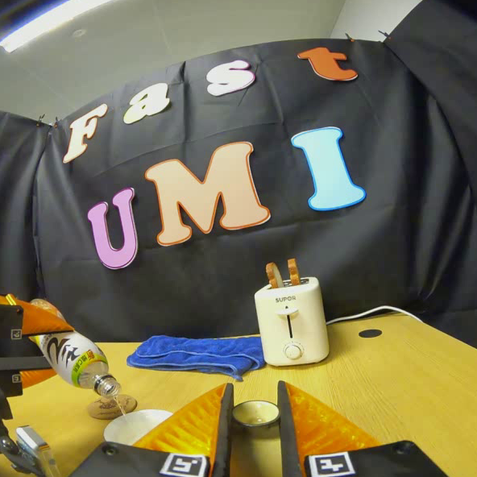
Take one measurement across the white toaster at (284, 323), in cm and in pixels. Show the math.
Real size ≈ 12.5 cm
Edge pixels: (259, 327), (324, 317)
Size in pixels = √((324 − 259)² + (327 − 317)²) = 66 px
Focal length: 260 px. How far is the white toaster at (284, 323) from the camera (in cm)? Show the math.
Depth = focal length × real size / size in pixels = 260 × 12.5 / 66 = 49.2 cm
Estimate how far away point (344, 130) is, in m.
0.687
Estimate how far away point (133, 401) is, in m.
0.360
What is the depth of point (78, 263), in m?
0.902
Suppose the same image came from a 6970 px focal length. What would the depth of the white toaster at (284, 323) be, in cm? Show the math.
Depth = focal length × real size / size in pixels = 6970 × 12.5 / 66 = 1320.1 cm
